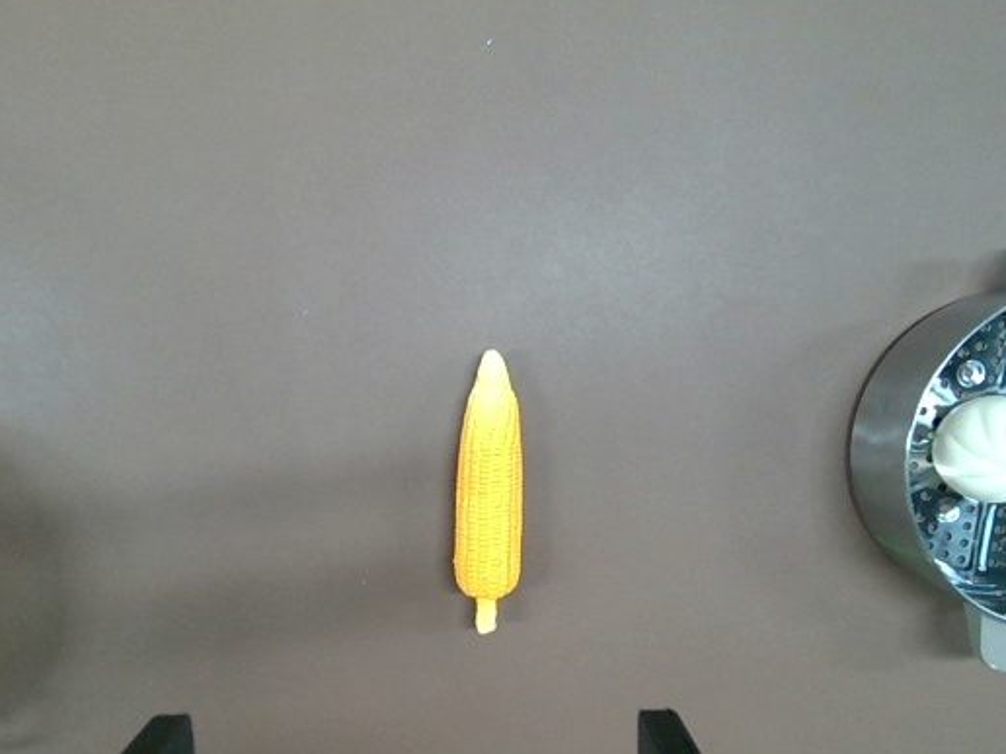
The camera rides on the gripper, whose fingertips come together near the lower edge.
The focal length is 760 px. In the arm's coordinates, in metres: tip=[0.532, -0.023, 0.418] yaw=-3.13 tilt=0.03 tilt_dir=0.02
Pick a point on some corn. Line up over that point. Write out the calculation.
Corn: at (488, 478)
Spot straight below the gripper: (463, 466)
Offset right in the picture ≈ 0.018 m
Offset up in the picture ≈ -0.007 m
Picture right, in the arm's axes = (cos(yaw), sin(yaw)) = (cos(-3.13), sin(-3.13)) = (-1.000, -0.012)
Picture up, in the arm's axes = (-sin(yaw), cos(yaw)) = (0.012, -1.000)
Move = offset right × picture right + offset up × picture up = 0.018 × (-1.000, -0.012) + (-0.007) × (0.012, -1.000) = (-0.018, 0.007) m
New position = tip + move = (0.532, -0.023) + (-0.018, 0.007) = (0.514, -0.016) m
Length of the move = √((-0.018)² + 0.007²) = 0.019 m
Lined up before moving (within 0.02 m)? 0.019 < 0.02, so yes
